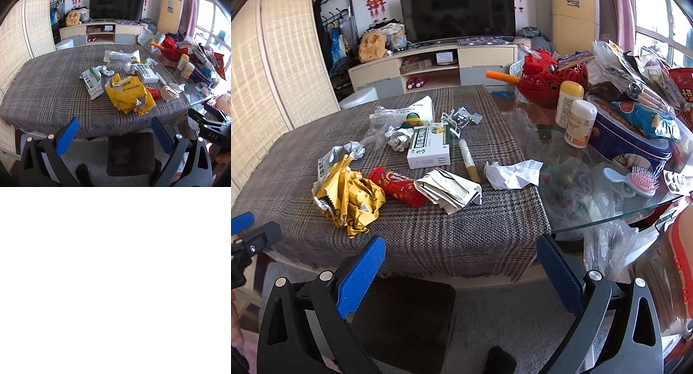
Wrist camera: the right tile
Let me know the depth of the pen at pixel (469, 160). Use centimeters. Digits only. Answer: 27.5
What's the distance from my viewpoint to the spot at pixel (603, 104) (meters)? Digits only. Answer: 0.299
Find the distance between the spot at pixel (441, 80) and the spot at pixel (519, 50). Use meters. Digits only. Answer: 0.776
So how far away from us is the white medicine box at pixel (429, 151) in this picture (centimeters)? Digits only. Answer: 27.8
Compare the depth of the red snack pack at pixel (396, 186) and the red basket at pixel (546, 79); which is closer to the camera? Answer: red snack pack
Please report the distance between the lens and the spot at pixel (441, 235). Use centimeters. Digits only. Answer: 20.8
